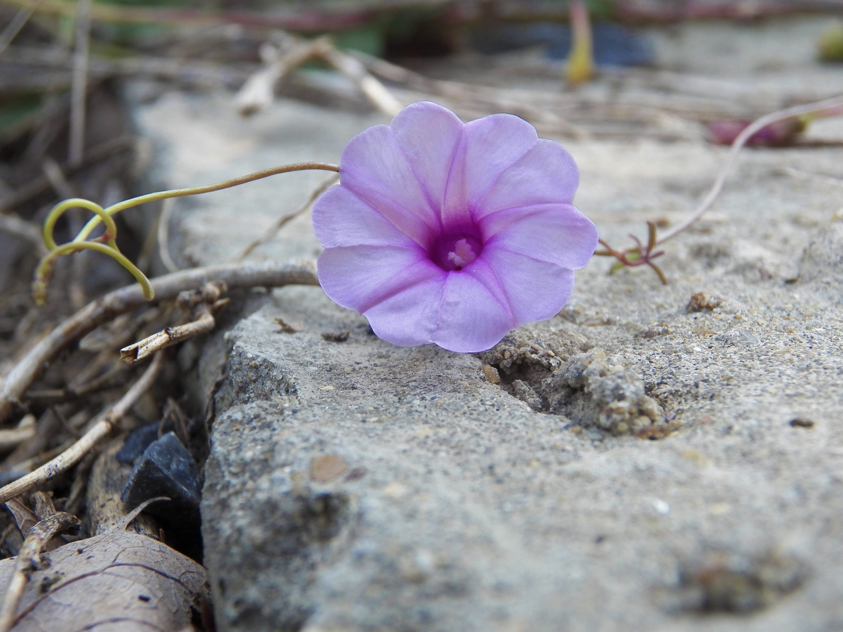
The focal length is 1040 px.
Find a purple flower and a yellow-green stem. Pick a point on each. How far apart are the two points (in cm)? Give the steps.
Purple flower: at (452, 227), depth ≈ 12.4 cm
Yellow-green stem: at (205, 190), depth ≈ 12.4 cm
Offset across the image ≈ 3.0 cm
Depth offset = 12.4 − 12.4 = 0.0 cm
Straight-line distance = √(offset across the image² + depth offset²) = √(3.0² + 0.0²) = 3.0 cm
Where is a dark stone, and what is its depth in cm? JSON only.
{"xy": [170, 485], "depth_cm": 11.4}
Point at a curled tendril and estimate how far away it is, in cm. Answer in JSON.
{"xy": [110, 226], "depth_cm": 11.6}
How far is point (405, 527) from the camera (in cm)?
9.1
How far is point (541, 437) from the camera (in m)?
0.103
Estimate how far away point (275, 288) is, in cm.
13.8
